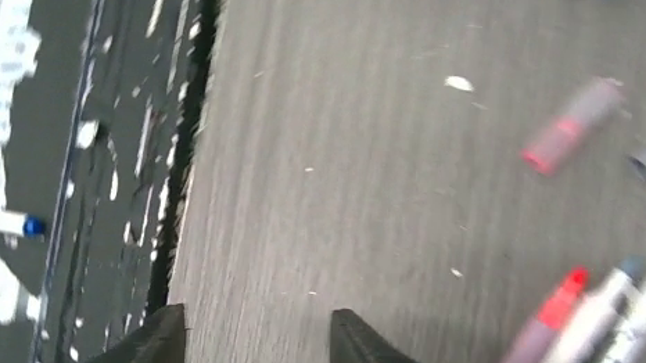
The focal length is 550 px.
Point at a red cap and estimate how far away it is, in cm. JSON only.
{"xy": [553, 313], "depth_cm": 20.3}
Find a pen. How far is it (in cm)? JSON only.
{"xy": [596, 313], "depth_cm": 19.9}
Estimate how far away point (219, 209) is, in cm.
25.8
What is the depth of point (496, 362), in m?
0.216
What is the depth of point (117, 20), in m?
0.282
